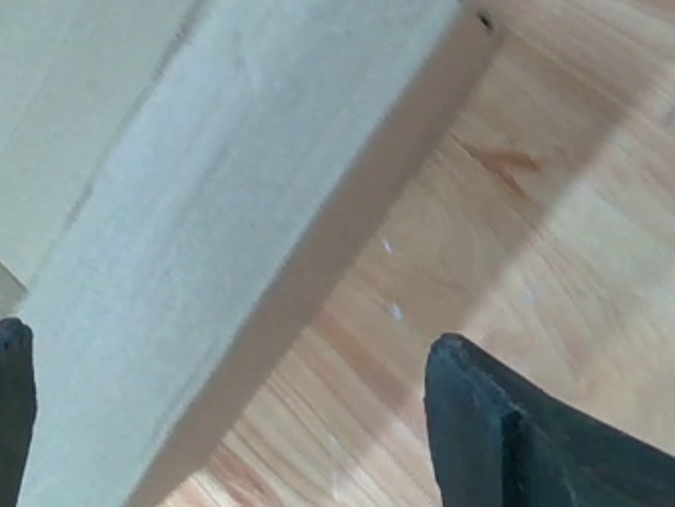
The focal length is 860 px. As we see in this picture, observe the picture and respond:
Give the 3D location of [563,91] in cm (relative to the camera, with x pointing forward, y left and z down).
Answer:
(25.2, -6.4, -4.7)

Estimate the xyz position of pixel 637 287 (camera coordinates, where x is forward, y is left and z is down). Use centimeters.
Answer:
(24.7, -8.3, 0.9)

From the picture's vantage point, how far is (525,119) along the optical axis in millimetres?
256

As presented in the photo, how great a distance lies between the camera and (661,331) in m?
0.245

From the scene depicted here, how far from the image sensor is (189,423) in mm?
212

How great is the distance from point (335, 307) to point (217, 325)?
0.091 m

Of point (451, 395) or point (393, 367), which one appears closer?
point (451, 395)

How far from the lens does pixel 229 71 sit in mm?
184

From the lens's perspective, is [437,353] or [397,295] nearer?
[437,353]

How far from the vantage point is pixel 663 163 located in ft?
0.797

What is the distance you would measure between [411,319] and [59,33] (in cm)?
17.2

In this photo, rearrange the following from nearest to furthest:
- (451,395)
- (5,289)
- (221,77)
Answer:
(451,395) → (221,77) → (5,289)

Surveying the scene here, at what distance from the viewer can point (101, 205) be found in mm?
196

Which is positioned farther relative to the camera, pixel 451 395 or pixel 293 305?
pixel 293 305

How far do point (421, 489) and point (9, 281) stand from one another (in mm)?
178

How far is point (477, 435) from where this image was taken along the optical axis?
11.5 cm

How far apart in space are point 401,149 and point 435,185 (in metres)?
0.046

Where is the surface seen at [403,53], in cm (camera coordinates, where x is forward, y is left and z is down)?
(17.5, -1.3, -4.1)

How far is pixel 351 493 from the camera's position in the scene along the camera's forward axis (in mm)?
281

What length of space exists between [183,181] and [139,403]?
0.054 meters

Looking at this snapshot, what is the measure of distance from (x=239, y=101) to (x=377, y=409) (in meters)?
0.128

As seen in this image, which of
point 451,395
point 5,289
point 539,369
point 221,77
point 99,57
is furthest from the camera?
point 5,289

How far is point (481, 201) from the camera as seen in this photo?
262 millimetres
